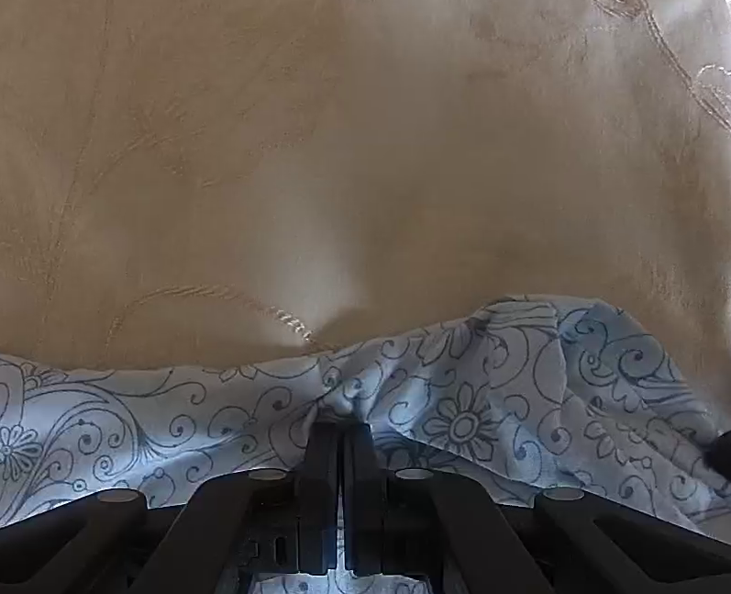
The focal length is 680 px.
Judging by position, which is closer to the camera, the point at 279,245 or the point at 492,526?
the point at 492,526

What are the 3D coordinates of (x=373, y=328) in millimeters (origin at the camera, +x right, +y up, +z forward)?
(2, -7, 154)

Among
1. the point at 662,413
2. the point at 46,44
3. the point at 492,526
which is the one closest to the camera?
the point at 492,526

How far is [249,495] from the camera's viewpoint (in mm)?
96

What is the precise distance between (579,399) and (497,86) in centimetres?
7.5

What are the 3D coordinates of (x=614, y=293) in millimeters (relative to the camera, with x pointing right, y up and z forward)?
(58, 1, 151)

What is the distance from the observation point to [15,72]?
0.526 feet

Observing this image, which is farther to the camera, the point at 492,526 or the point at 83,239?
the point at 83,239

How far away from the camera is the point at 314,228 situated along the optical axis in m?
0.15

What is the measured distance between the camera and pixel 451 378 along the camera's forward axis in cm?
14.0

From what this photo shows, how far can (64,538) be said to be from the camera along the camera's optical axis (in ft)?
0.27

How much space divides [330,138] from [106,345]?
72 mm

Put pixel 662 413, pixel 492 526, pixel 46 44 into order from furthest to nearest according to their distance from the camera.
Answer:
pixel 46 44 > pixel 662 413 > pixel 492 526

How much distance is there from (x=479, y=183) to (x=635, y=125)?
0.140ft

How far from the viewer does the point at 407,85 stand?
0.16 metres

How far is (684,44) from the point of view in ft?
0.51

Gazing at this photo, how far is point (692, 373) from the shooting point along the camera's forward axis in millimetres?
147

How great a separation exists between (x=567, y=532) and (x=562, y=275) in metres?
0.08

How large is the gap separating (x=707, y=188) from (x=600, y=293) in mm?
39

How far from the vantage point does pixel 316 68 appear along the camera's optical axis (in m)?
0.16

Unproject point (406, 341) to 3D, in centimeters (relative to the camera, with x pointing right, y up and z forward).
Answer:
(0.8, -0.9, 13.8)

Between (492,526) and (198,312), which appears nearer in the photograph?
(492,526)

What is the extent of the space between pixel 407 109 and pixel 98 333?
0.296 ft
